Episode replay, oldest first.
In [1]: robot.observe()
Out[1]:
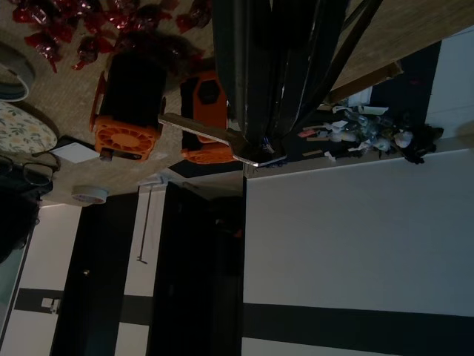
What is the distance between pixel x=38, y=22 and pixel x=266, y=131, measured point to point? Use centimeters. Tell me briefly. I'd say 25.9 centimeters.
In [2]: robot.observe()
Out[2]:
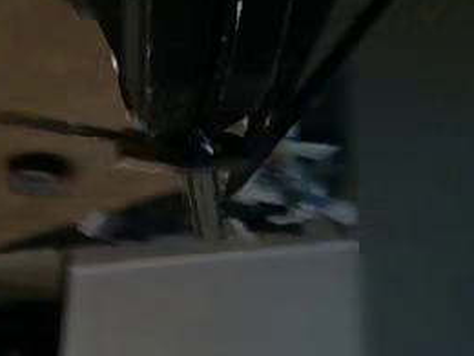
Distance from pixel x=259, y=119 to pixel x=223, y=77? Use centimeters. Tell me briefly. They're about 1.4 centimeters apart.
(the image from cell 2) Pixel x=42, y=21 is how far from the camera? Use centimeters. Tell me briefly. About 34.0 centimeters from the camera.
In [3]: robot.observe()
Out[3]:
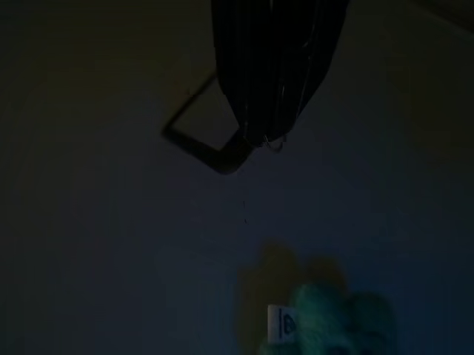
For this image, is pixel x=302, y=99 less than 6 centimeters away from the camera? No.
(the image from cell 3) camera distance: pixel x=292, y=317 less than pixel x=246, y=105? No.
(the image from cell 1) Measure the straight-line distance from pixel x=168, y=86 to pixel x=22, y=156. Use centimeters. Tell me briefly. About 37.4 centimeters.
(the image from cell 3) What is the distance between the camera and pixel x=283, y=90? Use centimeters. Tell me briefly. Somewhere near 7.8 centimeters.
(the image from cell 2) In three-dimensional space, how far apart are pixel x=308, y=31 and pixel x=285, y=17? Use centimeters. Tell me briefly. It's about 0.5 centimeters.
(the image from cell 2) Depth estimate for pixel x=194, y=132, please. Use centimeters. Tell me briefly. Depth: 9.7 centimeters.
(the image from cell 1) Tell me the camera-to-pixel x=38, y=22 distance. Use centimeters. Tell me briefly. It's roughly 24.3 centimeters from the lens.
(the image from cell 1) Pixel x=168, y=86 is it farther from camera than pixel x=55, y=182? No.
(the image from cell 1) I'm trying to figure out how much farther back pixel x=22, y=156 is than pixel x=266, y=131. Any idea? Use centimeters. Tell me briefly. It's 43.1 centimeters farther away.
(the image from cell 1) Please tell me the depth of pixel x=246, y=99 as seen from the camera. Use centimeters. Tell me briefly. It's about 7.8 centimeters away.
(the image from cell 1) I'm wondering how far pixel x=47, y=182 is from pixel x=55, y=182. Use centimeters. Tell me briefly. Somewhere around 2.7 centimeters.
